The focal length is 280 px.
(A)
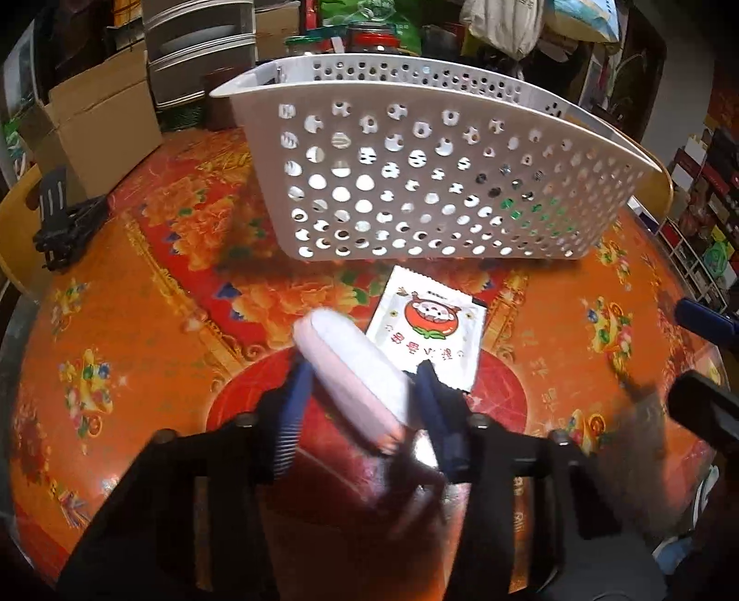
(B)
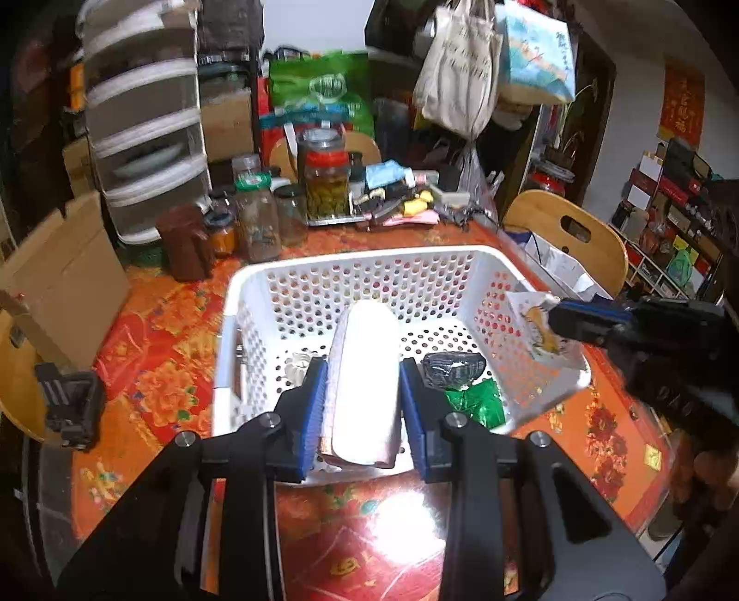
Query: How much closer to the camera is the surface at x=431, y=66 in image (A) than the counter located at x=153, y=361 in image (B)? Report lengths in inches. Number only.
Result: 3.4
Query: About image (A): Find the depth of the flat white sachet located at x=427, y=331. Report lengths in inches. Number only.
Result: 6.1
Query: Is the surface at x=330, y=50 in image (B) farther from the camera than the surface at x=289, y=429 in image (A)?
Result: Yes.
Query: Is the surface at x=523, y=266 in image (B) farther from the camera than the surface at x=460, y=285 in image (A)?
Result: Yes.
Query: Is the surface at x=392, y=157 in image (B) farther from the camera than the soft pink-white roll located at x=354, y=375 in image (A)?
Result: Yes.
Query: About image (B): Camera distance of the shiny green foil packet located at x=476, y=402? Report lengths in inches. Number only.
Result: 10.7
